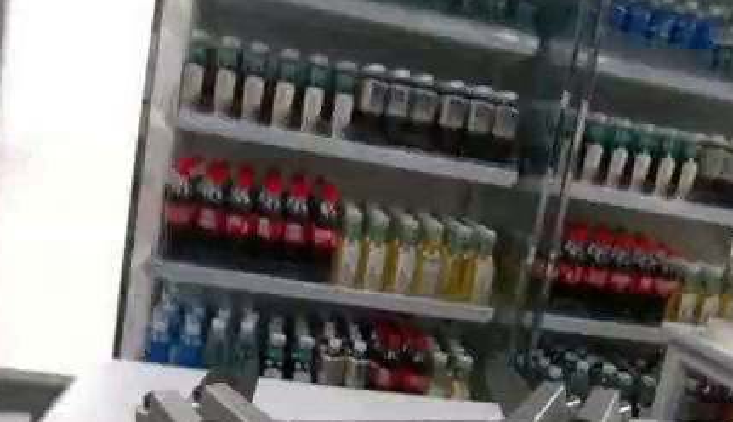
Depth to point (300,375), please. Answer in cm. Answer in a sentence.

I'd estimate 140 centimeters.

How far away does point (152,164) sit from the point where this was shot? Answer in cm. Tell me briefly.

About 127 centimeters.

Tell me how much more distant point (468,322) is than point (189,361). Answer in cm. Answer in a sentence.

Point (468,322) is 26 centimeters farther back.

How far from the camera would you say point (679,383) is? Answer in cm. Answer in a sentence.

Its depth is about 138 centimeters.

How far does point (502,0) lie from the point of view of this shot? Answer in cm. Answer in a sentence.

I'd estimate 149 centimeters.

Give the depth of point (306,324) relative to the camera. Answer in cm. Tell me briefly.

Roughly 153 centimeters.

Could you tell me how far apart point (679,383) and point (189,361) really are? Answer in cm. Tell me briefly.

Estimated: 120 centimeters.

